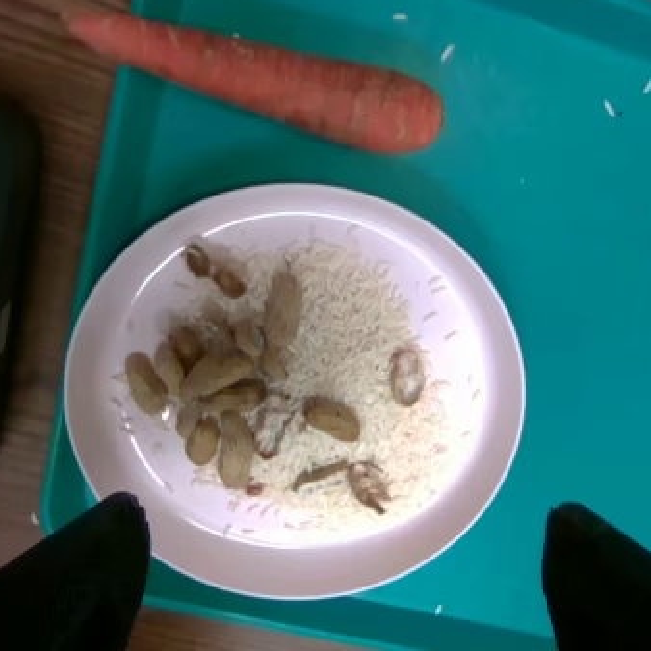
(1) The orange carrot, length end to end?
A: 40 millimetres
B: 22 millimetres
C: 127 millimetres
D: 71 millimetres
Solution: C: 127 millimetres
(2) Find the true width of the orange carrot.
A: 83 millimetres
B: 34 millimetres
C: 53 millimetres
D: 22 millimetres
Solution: D: 22 millimetres
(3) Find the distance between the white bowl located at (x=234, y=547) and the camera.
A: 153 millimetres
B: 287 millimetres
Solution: B: 287 millimetres
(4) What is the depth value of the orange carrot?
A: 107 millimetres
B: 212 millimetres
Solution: B: 212 millimetres
